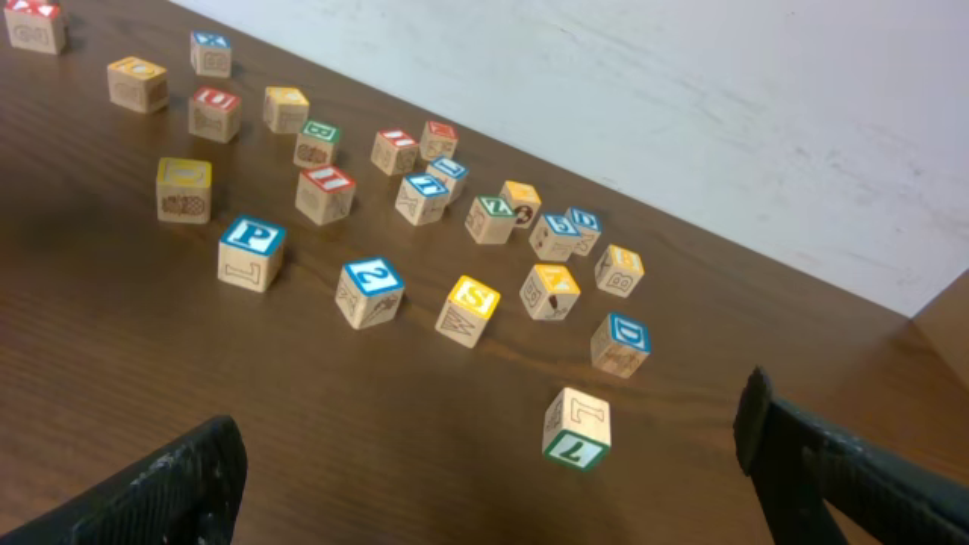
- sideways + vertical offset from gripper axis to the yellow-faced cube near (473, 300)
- Go 0.6 centimeters left and 7.9 centimeters down.
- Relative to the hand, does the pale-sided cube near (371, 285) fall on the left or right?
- The pale-sided cube near (371, 285)? left.
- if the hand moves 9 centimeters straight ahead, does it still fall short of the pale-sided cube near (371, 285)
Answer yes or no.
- Yes
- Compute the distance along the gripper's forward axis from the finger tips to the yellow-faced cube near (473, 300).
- It's 21.0 centimeters.
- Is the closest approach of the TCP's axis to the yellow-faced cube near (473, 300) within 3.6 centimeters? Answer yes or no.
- No
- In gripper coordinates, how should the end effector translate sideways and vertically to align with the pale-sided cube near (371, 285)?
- Move 6.7 centimeters left and 6.1 centimeters down.
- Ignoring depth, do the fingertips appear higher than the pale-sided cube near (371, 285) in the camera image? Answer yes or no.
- No.
